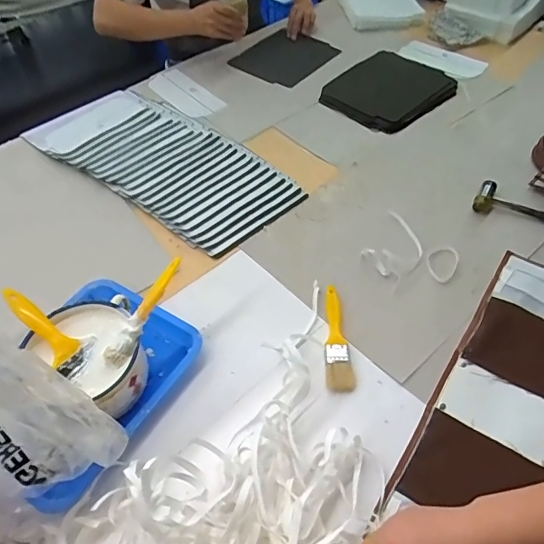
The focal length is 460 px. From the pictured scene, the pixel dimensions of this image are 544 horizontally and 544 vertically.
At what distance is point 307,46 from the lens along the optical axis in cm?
132.4

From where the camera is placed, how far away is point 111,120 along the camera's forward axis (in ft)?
3.426

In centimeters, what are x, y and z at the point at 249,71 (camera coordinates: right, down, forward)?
(-6.2, -55.2, 126.2)

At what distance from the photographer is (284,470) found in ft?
1.742

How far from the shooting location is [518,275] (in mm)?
710

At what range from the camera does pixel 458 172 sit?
1.001 m

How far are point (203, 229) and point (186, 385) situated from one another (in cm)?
31.8

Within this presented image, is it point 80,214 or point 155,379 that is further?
point 80,214

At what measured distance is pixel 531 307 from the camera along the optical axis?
2.236ft

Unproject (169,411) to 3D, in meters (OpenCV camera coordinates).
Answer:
(-0.133, 0.182, 0.595)

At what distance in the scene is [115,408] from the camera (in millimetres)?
576

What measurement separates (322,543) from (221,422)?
0.197 meters

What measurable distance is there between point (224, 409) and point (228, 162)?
540 mm

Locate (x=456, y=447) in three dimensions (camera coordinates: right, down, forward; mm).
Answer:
(230, 219, 571)

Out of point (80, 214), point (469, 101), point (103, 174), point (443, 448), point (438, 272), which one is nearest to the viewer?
point (443, 448)

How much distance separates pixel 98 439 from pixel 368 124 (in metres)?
0.857

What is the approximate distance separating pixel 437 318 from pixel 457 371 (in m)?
0.085

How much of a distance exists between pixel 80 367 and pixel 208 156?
558 mm

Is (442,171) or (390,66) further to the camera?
(390,66)

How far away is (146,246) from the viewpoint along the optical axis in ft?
2.726

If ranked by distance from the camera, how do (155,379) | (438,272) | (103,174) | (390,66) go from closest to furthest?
(155,379), (438,272), (103,174), (390,66)

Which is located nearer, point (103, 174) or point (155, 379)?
point (155, 379)

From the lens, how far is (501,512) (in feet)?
1.266
